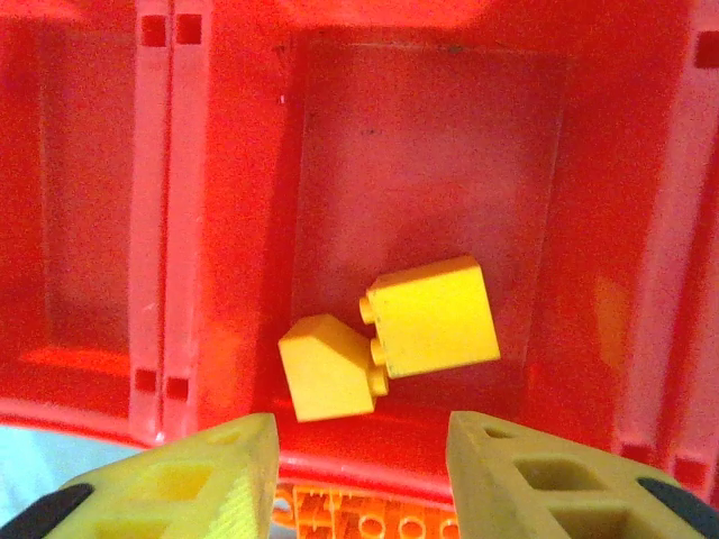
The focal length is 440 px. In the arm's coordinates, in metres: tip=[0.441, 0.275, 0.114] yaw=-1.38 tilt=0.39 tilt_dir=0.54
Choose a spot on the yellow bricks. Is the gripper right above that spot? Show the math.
Yellow bricks: at (433, 314)
Going straight down, the gripper lands at: (384, 355)
Error right in the picture ≈ 0.016 m
Error up in the picture ≈ 0.015 m
Picture right, in the arm's axes = (cos(yaw), sin(yaw)) = (cos(-1.38), sin(-1.38)) = (0.190, -0.982)
Picture up, in the arm's axes = (-sin(yaw), cos(yaw)) = (0.982, 0.190)
Move = error right × picture right + error up × picture up = 0.016 × (0.190, -0.982) + 0.015 × (0.982, 0.190) = (0.018, -0.013) m
New position = tip + move = (0.441, 0.275) + (0.018, -0.013) = (0.459, 0.262) m
Distance to move = √(0.018² + (-0.013)²) = 0.022 m
Lined up (within 0.02 m)? 0.022 ≥ 0.02, so no
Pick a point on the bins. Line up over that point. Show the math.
Bins: at (225, 225)
Going straight down, the gripper lands at: (384, 355)
Error right in the picture ≈ -0.041 m
Error up in the picture ≈ 0.046 m
Picture right, in the arm's axes = (cos(yaw), sin(yaw)) = (cos(-1.38), sin(-1.38)) = (0.190, -0.982)
Picture up, in the arm's axes = (-sin(yaw), cos(yaw)) = (0.982, 0.190)
Move = error right × picture right + error up × picture up = -0.041 × (0.190, -0.982) + 0.046 × (0.982, 0.190) = (0.037, 0.049) m
New position = tip + move = (0.441, 0.275) + (0.037, 0.049) = (0.478, 0.324) m
Distance to move = √(0.037² + 0.049²) = 0.061 m
Lined up before moving (within 0.02 m)? 0.061 ≥ 0.02, so no
